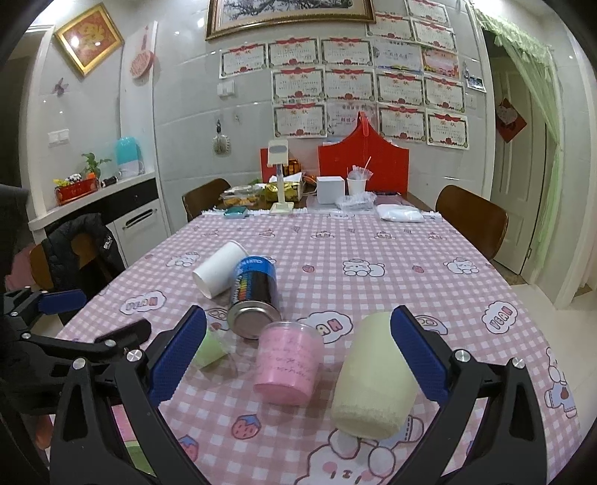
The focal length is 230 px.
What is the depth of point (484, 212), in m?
0.569
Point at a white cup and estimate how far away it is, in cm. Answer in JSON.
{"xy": [212, 275], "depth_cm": 33.0}
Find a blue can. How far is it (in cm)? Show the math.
Position in the image: (253, 293)
Edges: (230, 294), (278, 300)
Span in the image = √((278 − 230)² + (300 − 294)²) = 48 px
Actual span ≈ 5.8 cm
Depth = focal length × actual span / span in the image = 230 × 5.8 / 48 = 27.8 cm
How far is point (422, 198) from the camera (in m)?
1.127
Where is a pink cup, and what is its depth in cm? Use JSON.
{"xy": [291, 347], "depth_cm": 19.3}
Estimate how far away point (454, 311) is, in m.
0.277
